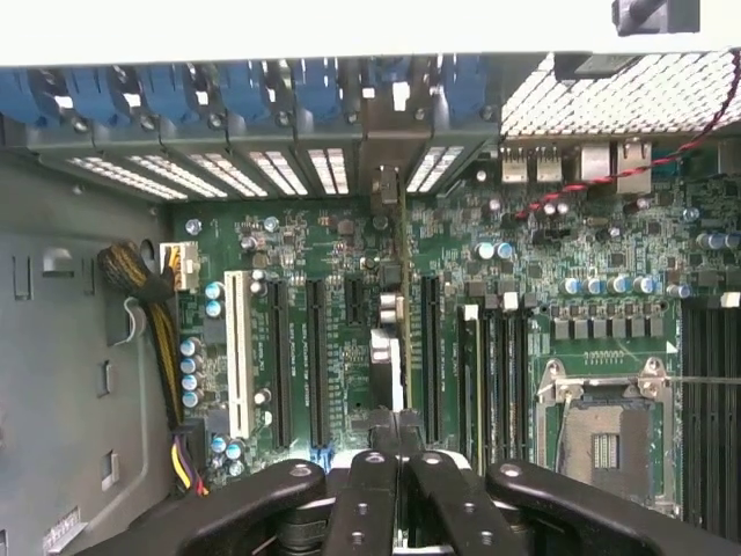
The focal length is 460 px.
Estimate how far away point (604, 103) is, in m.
0.173
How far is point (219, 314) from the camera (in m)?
0.240
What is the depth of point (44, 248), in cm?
15.4
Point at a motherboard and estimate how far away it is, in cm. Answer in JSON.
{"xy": [528, 333], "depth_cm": 24.8}
